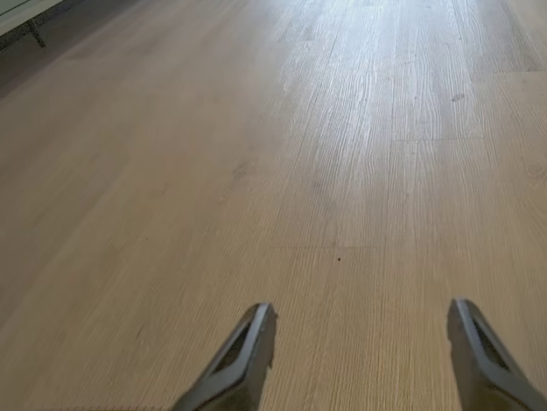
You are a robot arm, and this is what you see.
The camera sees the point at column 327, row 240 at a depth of 68 centimetres.
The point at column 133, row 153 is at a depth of 104 centimetres.
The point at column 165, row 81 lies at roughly 135 centimetres from the camera.
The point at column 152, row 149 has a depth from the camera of 104 centimetres.
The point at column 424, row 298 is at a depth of 55 centimetres.
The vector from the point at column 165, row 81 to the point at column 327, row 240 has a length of 88 centimetres.
